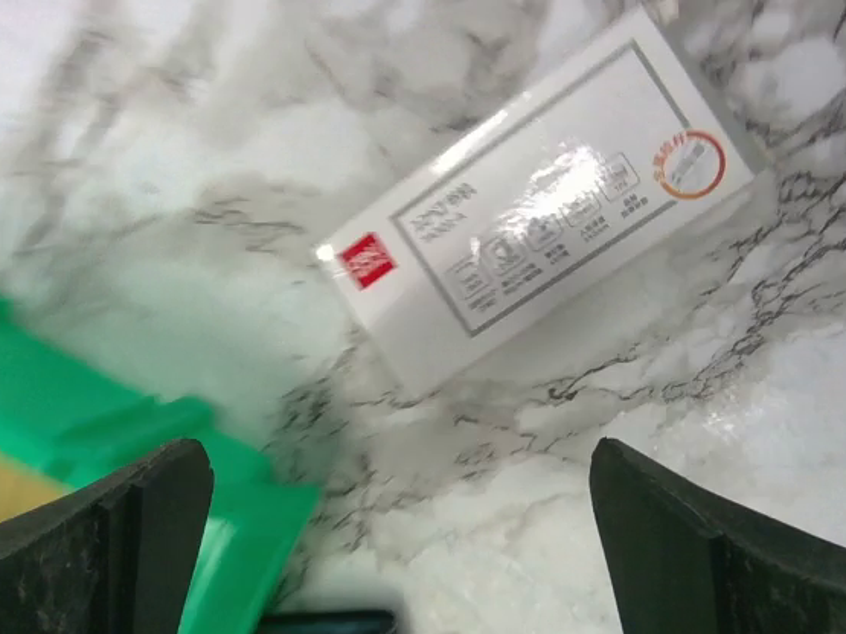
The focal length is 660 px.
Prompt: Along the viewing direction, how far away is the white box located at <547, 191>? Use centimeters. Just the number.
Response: 18.2

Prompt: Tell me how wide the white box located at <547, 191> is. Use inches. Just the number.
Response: 2.1

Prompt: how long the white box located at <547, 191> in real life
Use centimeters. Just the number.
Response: 11.4

